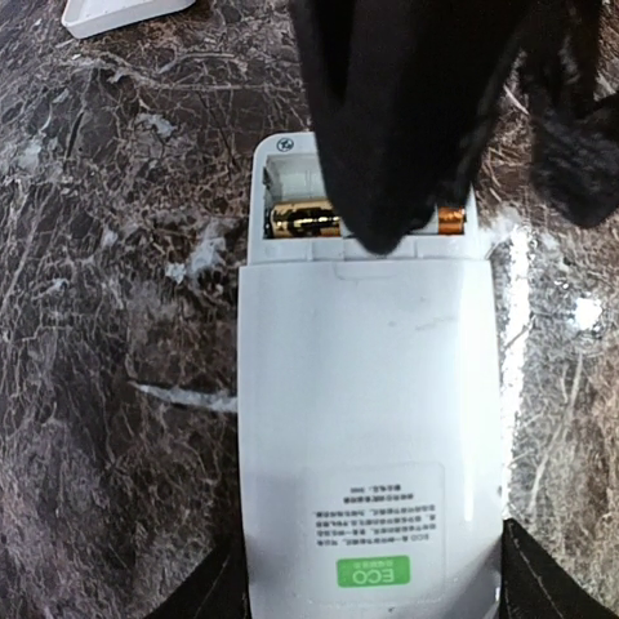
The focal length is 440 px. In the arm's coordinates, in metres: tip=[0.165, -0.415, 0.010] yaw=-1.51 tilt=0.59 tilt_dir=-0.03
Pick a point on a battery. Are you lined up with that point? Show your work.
Battery: pixel (312, 218)
Where the gripper would land: (376, 545)
Error right in the image ≈ -0.013 m
Error up in the image ≈ 0.074 m
Image right, in the arm's axes = (cos(yaw), sin(yaw)) = (cos(-1.51), sin(-1.51)) = (0.061, -0.998)
Image up, in the arm's axes = (-sin(yaw), cos(yaw)) = (0.998, 0.061)
Move = error right * image right + error up * image up = -0.013 * (0.061, -0.998) + 0.074 * (0.998, 0.061) = (0.073, 0.017) m
Goal = tip + move = (0.165, -0.415) + (0.073, 0.017) = (0.238, -0.398) m
Distance to move = sqrt(0.073^2 + 0.017^2) = 0.075 m
Lined up (within 0.02 m)? 0.075 >= 0.02, so no
